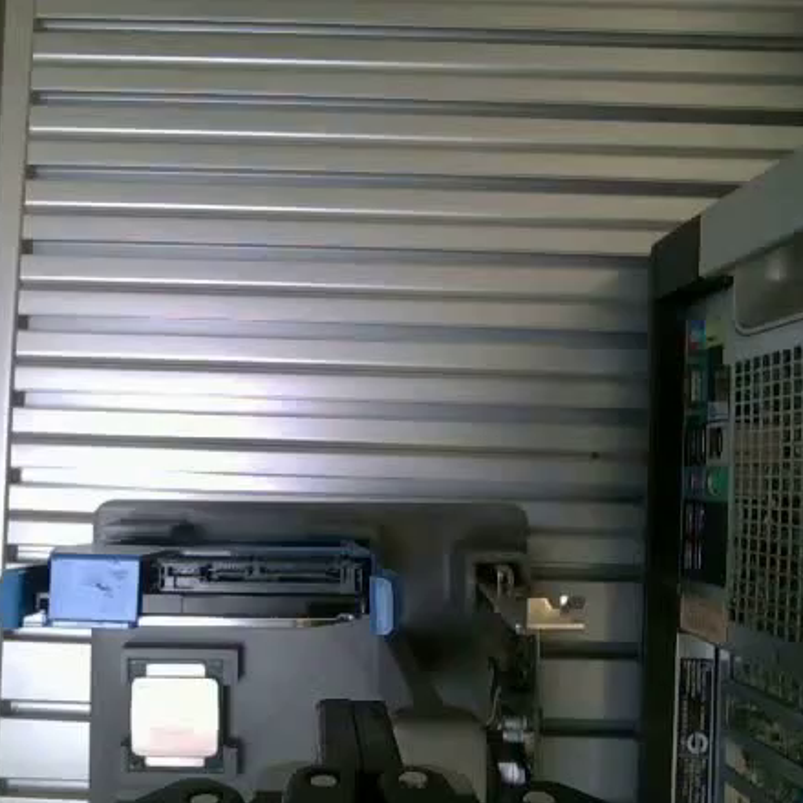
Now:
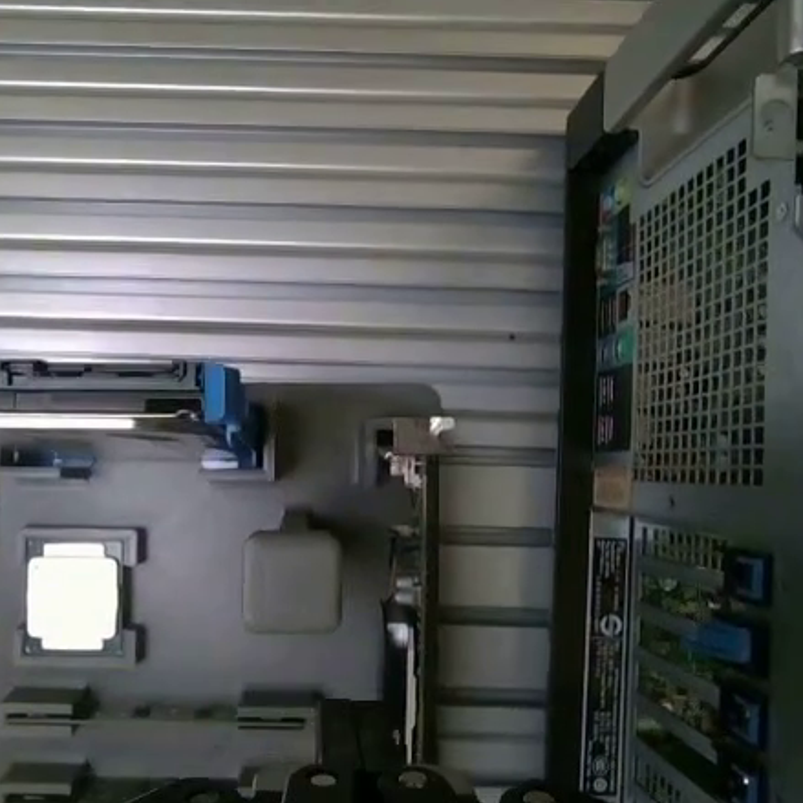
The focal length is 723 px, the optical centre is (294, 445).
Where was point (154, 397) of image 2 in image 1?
[315, 601]
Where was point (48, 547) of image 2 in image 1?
[151, 667]
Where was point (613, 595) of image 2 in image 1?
[699, 714]
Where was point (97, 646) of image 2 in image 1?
[199, 763]
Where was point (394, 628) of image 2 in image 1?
[503, 766]
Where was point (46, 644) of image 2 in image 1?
[150, 761]
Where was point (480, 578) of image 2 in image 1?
[566, 691]
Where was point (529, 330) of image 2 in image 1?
[613, 448]
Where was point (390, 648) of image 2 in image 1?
[501, 787]
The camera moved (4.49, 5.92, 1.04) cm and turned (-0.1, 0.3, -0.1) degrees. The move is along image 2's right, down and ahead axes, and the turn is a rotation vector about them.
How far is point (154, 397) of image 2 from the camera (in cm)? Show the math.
In image 1: (315, 601)
Lens distortion: small
Corrected for the turn = (315, 601) rotated by (0.1, -0.3, 0.1) degrees = (311, 600)
Parallax in y = 600 - 397 = 203 px
Pixels from centre = 600 - 445 = 155 px
Depth = (focal length * move down - pixels from centre * move ahead) / parallax = (723 * 5.92 - 155 * 1.04) / 203 = (4280.16 - 161.2) / 203 = 4118.96 / 203 = 20.3 cm
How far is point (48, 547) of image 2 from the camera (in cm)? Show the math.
In image 1: (151, 667)
Lens distortion: small
Corrected for the turn = (151, 667) rotated by (0.1, -0.3, 0.1) degrees = (147, 666)
Parallax in y = 666 - 547 = 119 px
Pixels from centre = 666 - 445 = 221 px
Depth = (focal length * move down - pixels from centre * move ahead) / parallax = (723 * 5.92 - 221 * 1.04) / 119 = (4280.16 - 229.84) / 119 = 4050.32 / 119 = 34.0 cm
